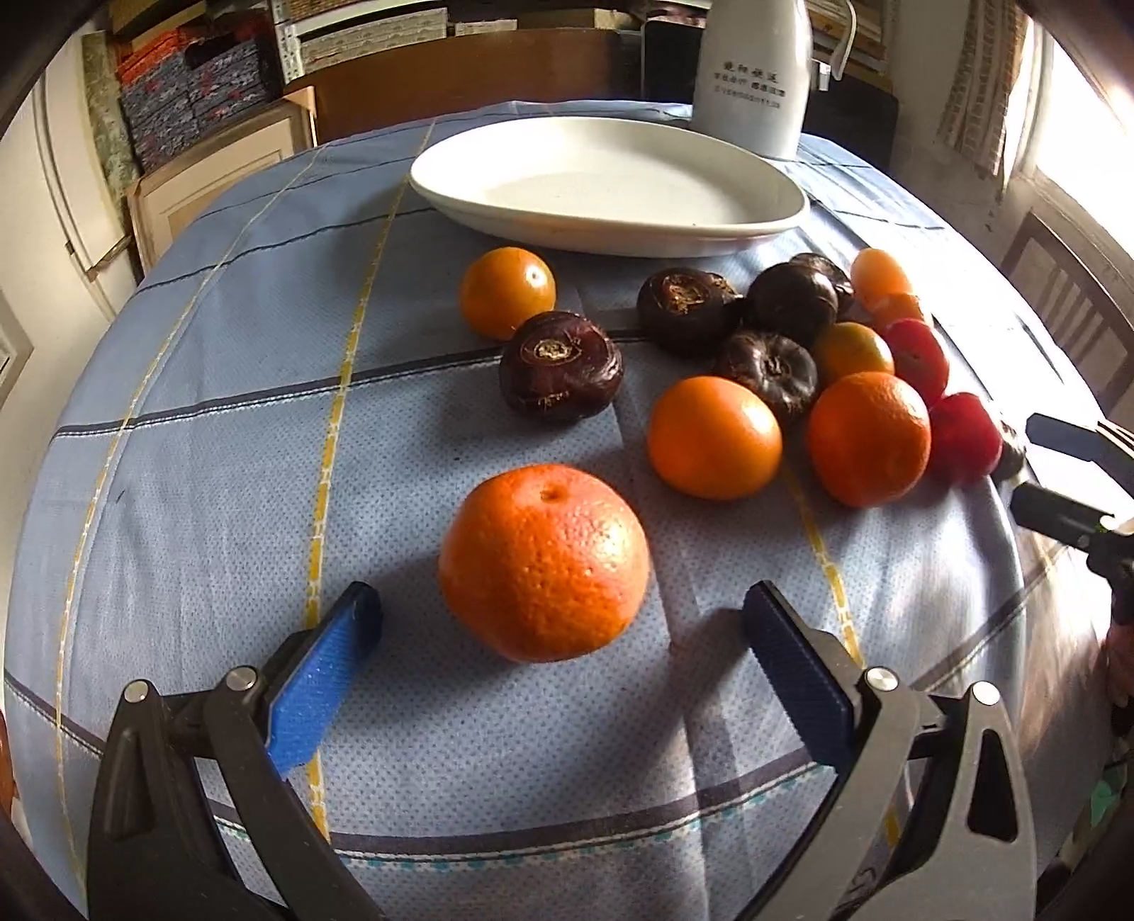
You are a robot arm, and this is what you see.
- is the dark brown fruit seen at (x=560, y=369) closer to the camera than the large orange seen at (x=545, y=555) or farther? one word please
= farther
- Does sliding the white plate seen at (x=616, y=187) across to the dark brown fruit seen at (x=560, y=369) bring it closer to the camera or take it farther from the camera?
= closer
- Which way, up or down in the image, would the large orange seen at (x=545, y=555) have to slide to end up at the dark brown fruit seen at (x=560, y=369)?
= up
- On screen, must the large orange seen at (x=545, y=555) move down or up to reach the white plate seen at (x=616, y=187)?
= up
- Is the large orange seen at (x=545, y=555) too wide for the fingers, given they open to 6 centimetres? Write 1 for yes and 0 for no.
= 0
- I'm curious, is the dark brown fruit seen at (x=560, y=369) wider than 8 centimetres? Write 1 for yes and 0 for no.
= 0
